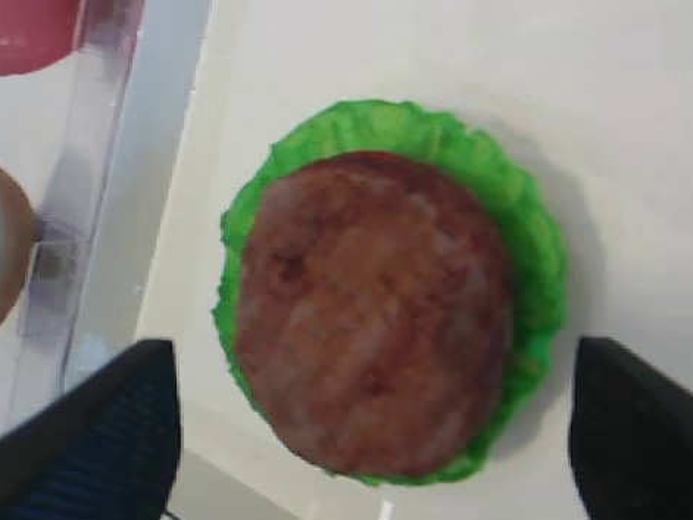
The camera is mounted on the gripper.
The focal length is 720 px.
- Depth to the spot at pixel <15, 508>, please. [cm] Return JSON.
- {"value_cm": 7.2}
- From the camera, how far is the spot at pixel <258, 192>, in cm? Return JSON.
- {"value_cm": 24.5}
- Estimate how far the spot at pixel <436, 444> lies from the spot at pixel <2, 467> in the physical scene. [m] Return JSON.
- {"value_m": 0.117}
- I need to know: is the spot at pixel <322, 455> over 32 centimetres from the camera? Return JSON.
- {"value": false}
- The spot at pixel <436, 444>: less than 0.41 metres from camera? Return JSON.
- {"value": true}
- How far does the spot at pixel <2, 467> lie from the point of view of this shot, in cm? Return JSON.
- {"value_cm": 8.0}
